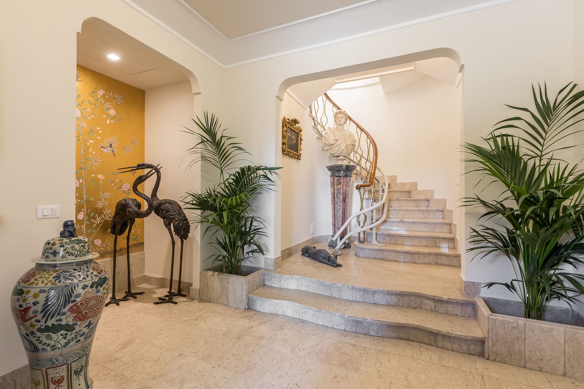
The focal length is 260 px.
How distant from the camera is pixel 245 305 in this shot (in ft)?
8.95

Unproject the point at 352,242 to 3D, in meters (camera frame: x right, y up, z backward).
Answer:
(1.11, -0.88, -4.70)

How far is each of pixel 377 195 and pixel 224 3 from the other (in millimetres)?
3519

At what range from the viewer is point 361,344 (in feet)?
6.87

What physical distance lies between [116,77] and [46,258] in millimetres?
2789

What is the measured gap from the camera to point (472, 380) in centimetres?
166

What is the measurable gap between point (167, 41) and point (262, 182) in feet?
5.79

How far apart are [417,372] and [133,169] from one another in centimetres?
319

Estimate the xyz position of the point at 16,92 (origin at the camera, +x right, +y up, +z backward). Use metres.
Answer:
(-1.72, 0.64, -1.60)

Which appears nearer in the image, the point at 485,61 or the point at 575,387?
the point at 575,387

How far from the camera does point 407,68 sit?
378cm

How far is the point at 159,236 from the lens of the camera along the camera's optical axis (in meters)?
3.52

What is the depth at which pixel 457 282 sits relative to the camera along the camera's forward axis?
2.58m

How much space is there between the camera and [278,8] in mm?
2660

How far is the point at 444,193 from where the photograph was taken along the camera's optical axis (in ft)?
15.0

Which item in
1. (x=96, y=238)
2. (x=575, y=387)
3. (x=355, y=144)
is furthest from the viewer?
(x=355, y=144)

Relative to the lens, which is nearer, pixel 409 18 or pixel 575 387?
pixel 575 387

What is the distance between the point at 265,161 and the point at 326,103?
9.46 feet

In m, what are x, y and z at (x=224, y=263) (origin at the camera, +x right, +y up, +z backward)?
(-0.77, -0.78, -2.90)

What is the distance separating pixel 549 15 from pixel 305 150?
123 inches

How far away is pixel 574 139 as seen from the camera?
1.97 meters

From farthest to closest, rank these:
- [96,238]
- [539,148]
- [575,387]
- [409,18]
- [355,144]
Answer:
1. [355,144]
2. [96,238]
3. [409,18]
4. [539,148]
5. [575,387]

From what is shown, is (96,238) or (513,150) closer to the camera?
(513,150)
